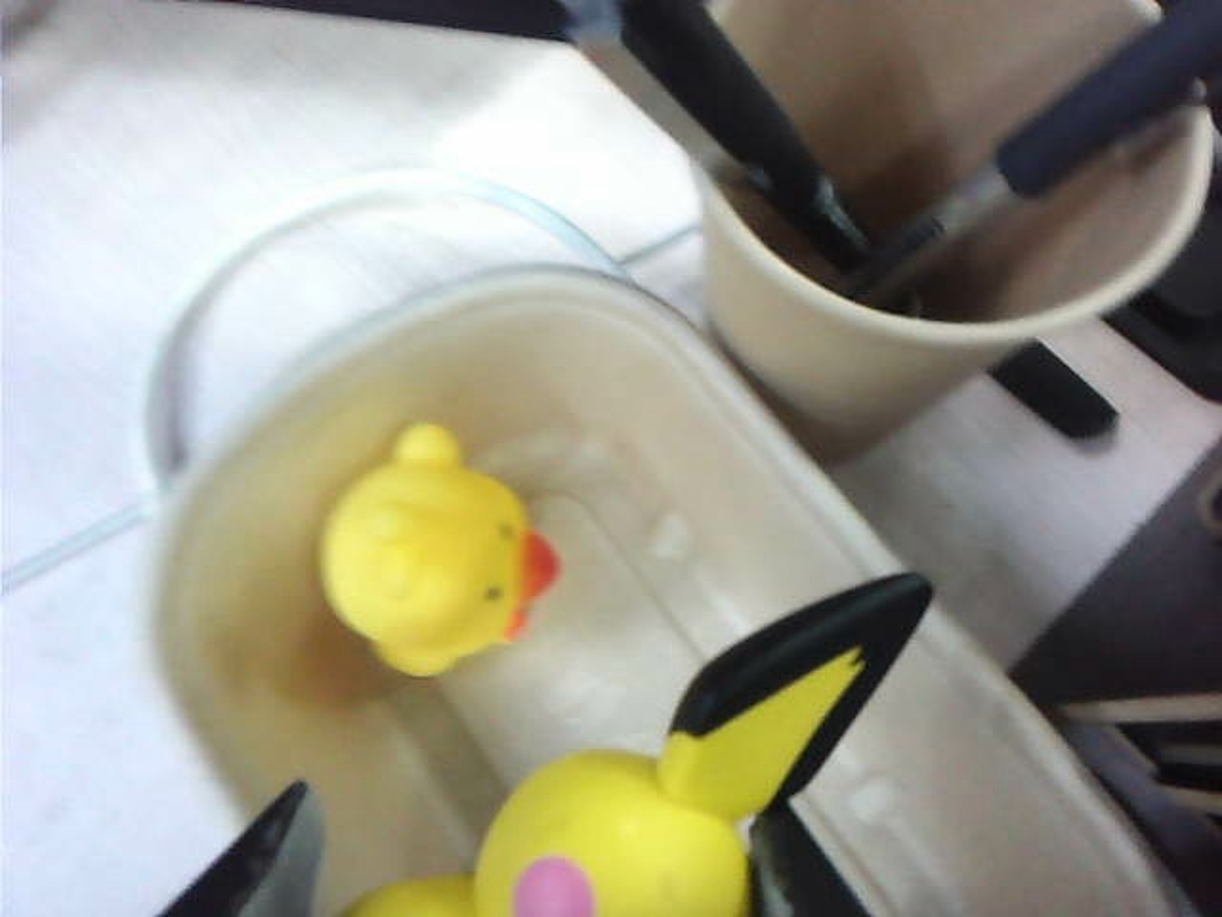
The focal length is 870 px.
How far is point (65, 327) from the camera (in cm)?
21.8
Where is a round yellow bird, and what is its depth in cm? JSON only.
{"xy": [623, 841], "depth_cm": 7.8}
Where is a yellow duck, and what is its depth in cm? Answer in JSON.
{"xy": [430, 551], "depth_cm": 14.5}
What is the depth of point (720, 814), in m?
0.086
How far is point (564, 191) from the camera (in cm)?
22.6
